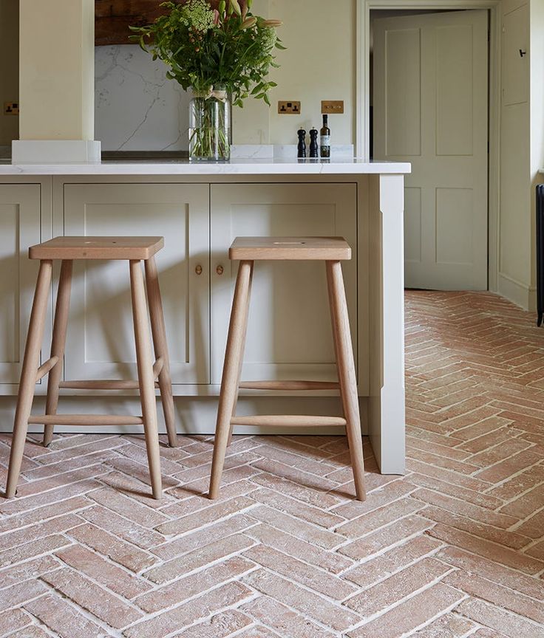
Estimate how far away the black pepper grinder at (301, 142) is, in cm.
615.2
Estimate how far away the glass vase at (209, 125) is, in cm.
301.4
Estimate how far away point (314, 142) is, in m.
6.180
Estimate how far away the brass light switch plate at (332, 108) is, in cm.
630.9
